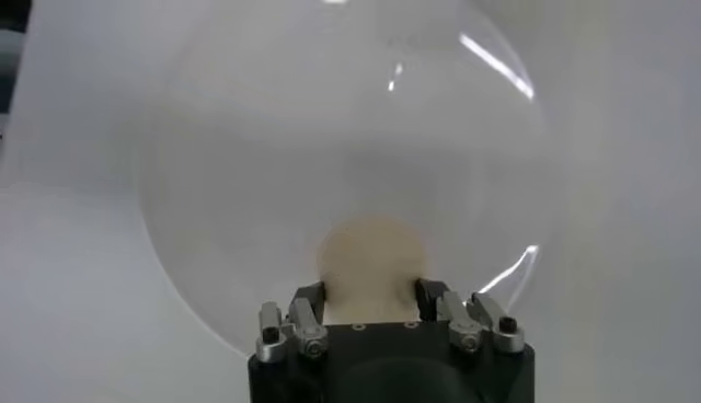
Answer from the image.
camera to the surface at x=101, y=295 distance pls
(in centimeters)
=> About 24.7 centimeters
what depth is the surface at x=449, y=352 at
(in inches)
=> About 5.7 inches
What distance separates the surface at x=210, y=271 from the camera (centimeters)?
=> About 26.1 centimeters
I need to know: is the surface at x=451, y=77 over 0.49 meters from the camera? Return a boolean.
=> False
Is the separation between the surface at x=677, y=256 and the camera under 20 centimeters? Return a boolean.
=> False
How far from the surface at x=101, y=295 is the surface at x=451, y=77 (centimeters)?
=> About 31.2 centimeters
